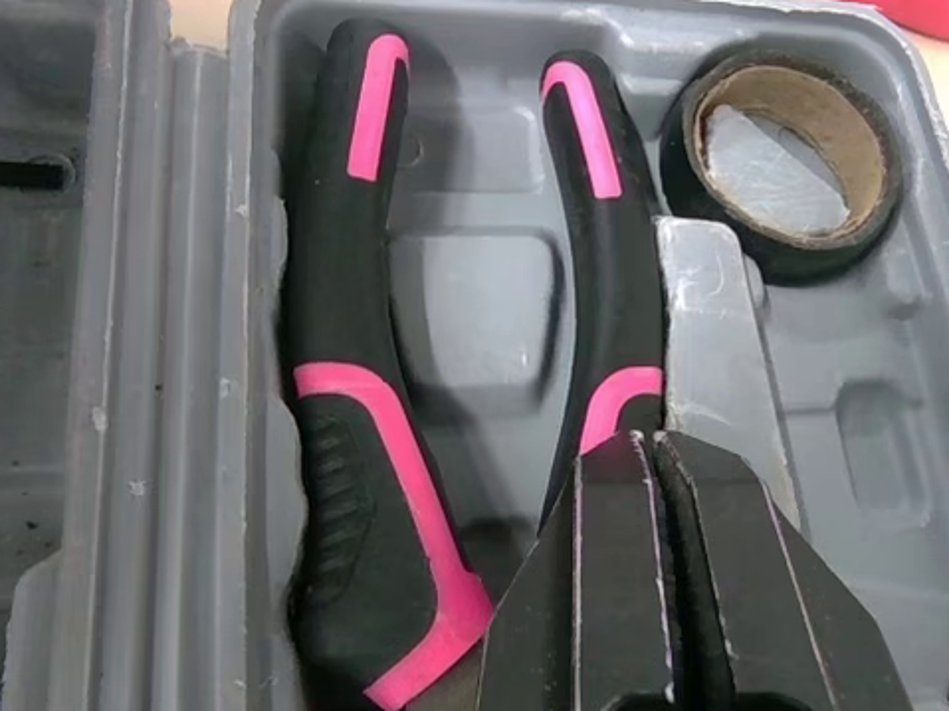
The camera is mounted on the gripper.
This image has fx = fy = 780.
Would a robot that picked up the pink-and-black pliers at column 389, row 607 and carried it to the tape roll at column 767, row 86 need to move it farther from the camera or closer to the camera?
farther
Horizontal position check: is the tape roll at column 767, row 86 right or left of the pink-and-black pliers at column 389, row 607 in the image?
right
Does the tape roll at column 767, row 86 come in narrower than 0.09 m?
yes
